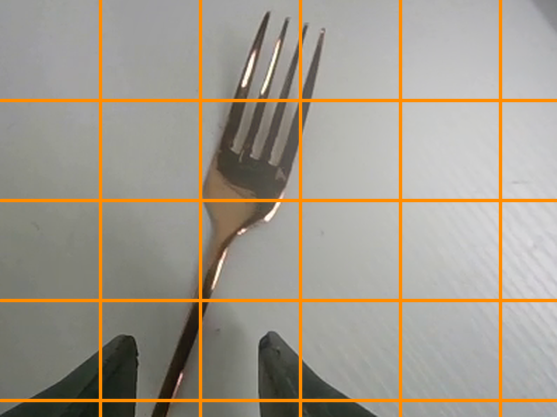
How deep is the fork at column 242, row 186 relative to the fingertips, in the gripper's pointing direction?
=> roughly 44 mm
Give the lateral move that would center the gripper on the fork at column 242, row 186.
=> right: 13 mm
